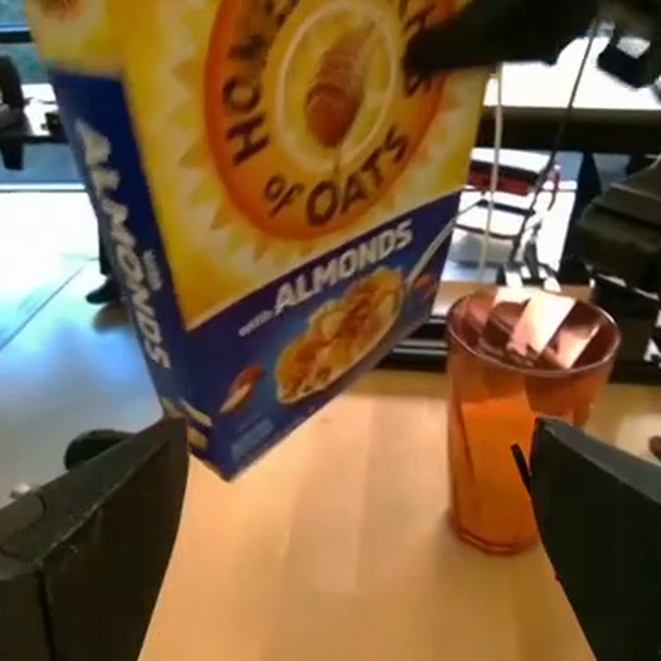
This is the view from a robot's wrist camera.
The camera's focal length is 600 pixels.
In the direction the fingers point, how far is the box at (274, 202) ahead of the jaws?
Answer: 16.4 centimeters
Sideways move to line up with the box at (274, 202), please.
Answer: left 2.0 centimeters
To center the gripper's aim on the box at (274, 202), which vertical direction in the camera picture?
Answer: up
